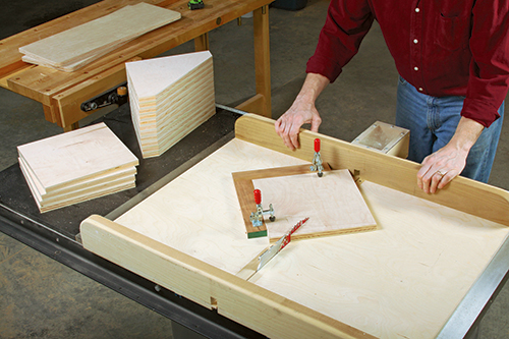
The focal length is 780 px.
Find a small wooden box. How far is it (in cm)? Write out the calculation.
Pixel: (385, 138)
Endpoints: (355, 137), (409, 143)
Size in the image = √((409 − 355)² + (143 − 137)²) = 54 px
Physical size ≈ 17.5 cm
Distance = focal length × physical size ÷ size in the image = 780 × 17.5 ÷ 54 = 252.8 cm
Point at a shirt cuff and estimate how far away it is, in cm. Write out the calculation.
Pixel: (323, 67)
Endpoints: (307, 61), (340, 73)
Size in the image = √((340 − 307)² + (73 − 61)²) = 35 px
Physical size ≈ 11.6 cm
Distance = focal length × physical size ÷ size in the image = 780 × 11.6 ÷ 35 = 258.5 cm
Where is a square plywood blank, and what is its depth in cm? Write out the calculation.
Pixel: (316, 205)
Endpoints: (263, 199), (371, 213)
Size in the image = √((371 − 263)² + (213 − 199)²) = 109 px
Physical size ≈ 30.9 cm
Distance = focal length × physical size ÷ size in the image = 780 × 30.9 ÷ 109 = 221.1 cm
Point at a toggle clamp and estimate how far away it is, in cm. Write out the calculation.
Pixel: (260, 211)
Endpoints: (259, 189), (261, 225)
Size in the image = √((261 − 259)² + (225 − 189)²) = 36 px
Physical size ≈ 9.8 cm
Distance = focal length × physical size ÷ size in the image = 780 × 9.8 ÷ 36 = 212.3 cm
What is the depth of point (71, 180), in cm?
226.3
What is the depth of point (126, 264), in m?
2.076
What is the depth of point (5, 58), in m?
2.916
